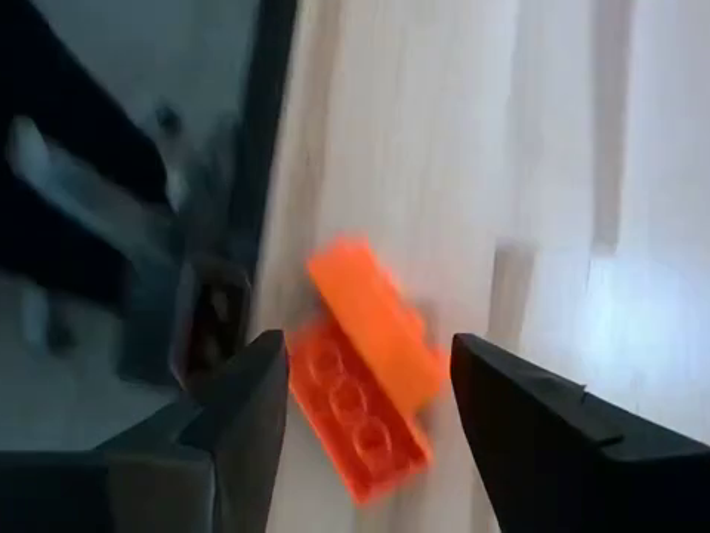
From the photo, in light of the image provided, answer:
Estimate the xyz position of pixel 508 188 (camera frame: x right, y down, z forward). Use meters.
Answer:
(0.064, -0.033, 0.206)

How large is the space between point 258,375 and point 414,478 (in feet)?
0.451

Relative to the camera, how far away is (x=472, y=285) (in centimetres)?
20.2

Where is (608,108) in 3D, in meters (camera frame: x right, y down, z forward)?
(0.104, -0.065, 0.203)

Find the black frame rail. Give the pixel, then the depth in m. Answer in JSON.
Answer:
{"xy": [247, 176], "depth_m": 0.234}

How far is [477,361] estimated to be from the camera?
91 mm

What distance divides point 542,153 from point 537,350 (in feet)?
0.268

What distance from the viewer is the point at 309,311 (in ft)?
0.708

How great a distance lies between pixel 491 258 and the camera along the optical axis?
0.665 feet

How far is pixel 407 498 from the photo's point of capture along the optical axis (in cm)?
19.2

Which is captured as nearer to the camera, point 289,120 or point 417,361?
point 417,361

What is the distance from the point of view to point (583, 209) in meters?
0.198

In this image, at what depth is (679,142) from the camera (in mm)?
195

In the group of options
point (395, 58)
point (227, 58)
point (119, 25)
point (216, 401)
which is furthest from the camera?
point (119, 25)

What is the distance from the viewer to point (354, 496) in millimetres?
175

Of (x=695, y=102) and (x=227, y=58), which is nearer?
(x=695, y=102)

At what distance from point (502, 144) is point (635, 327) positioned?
3.55 inches

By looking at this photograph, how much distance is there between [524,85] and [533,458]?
18.3 cm
